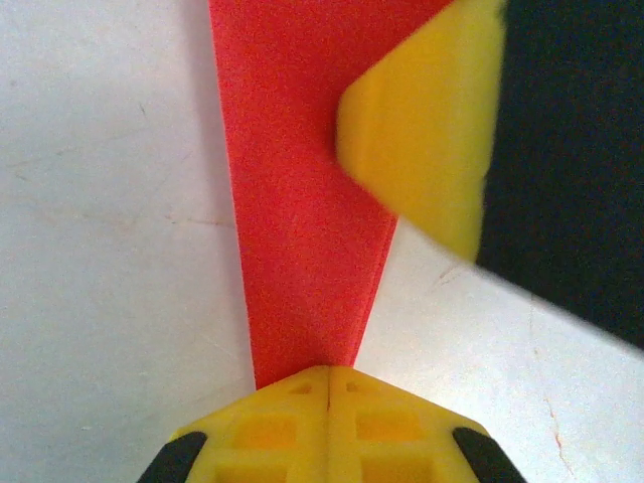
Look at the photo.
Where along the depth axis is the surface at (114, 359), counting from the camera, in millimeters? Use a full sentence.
The distance from the camera to the surface at (114, 359) is 71 millimeters.
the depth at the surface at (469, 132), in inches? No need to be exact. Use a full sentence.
The surface at (469, 132) lies at roughly 2 inches from the camera.
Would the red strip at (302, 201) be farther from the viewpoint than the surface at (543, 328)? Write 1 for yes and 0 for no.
0
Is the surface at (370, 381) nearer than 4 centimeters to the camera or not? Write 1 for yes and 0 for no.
0
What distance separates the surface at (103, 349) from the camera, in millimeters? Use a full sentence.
From the lens, the surface at (103, 349) is about 70 millimeters away.
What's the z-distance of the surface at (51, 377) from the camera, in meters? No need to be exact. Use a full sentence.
From where the picture was taken, the surface at (51, 377) is about 0.07 meters away.
